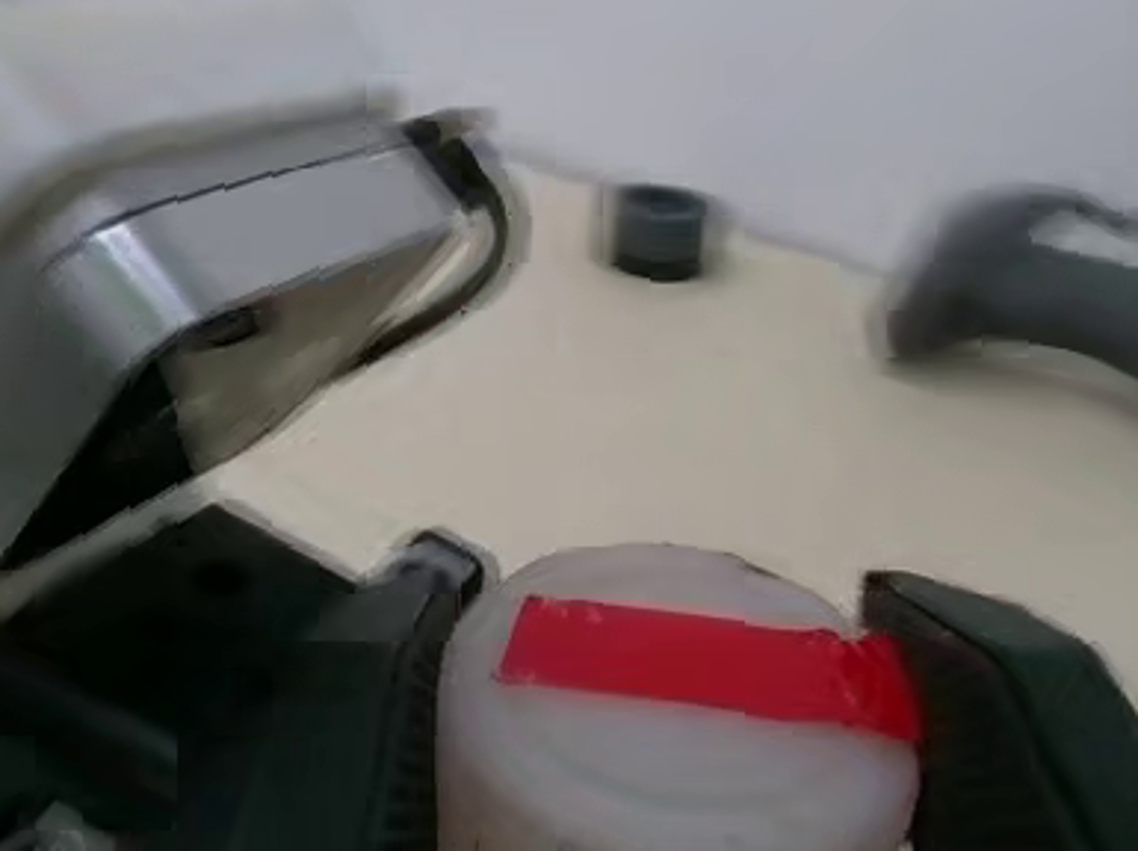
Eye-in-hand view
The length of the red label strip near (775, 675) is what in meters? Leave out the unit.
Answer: 0.031
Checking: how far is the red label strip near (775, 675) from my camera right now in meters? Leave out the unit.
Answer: 0.088
